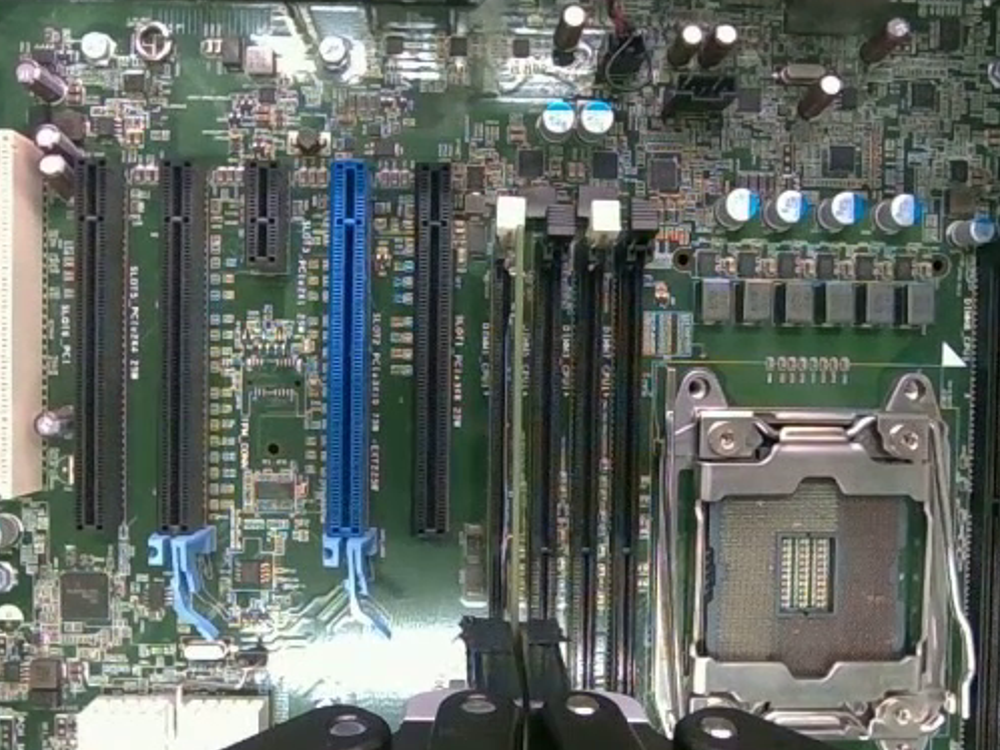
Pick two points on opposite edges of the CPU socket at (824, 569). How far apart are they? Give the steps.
Actual size ≈ 7.9 cm
Edges: (654, 565), (956, 573)
Apparent size = √((956 - 654)² + (573 - 565)²) = 302 px
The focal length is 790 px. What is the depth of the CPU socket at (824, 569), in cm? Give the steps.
Distance from the camera = focal length · actual size / apparent size = 790 · 7.9 / 302 = 20.7 cm
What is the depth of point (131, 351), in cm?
19.7
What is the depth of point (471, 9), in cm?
19.9
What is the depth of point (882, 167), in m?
0.202
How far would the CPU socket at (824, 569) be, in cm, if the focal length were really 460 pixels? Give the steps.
Distance from the camera = focal length · actual size / apparent size = 460 · 7.9 / 302 = 12.0 cm
